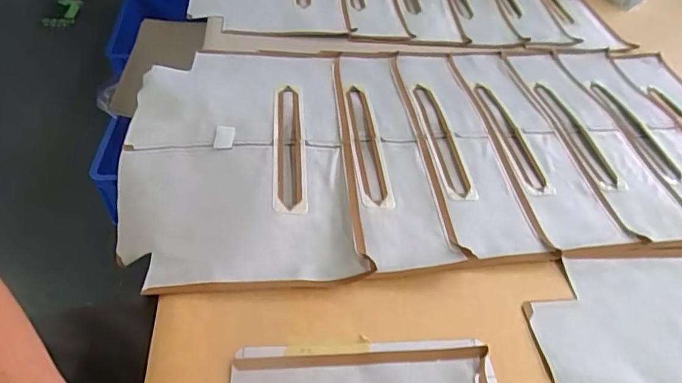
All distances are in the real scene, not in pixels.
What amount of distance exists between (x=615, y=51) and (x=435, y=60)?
28.8 centimetres

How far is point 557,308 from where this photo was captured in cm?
40.7

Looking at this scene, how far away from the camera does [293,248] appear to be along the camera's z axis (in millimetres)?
411

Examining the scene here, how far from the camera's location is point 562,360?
0.38 metres

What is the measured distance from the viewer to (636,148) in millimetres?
556

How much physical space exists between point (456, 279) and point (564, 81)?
38.4cm

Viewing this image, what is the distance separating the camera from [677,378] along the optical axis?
370mm

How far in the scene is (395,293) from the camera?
1.302 ft

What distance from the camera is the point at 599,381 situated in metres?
0.37

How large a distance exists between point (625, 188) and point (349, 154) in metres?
0.29

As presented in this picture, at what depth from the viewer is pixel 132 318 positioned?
491 millimetres

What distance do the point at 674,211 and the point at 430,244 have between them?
0.27 m

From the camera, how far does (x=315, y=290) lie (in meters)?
0.39

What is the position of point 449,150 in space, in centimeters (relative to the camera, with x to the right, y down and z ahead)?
(12.0, -4.6, 52.8)

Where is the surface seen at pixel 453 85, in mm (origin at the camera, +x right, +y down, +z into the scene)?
(141, -135, 594)

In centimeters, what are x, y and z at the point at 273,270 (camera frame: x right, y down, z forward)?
(-5.6, 6.5, 39.4)

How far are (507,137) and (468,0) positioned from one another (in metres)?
0.36

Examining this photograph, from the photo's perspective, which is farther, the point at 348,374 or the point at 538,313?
the point at 538,313

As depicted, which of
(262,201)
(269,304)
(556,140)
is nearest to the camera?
(269,304)

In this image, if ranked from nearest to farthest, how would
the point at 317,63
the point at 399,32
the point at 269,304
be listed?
the point at 269,304
the point at 317,63
the point at 399,32

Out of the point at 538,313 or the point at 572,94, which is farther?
the point at 572,94

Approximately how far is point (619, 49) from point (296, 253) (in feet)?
2.00

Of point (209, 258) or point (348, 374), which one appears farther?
point (209, 258)
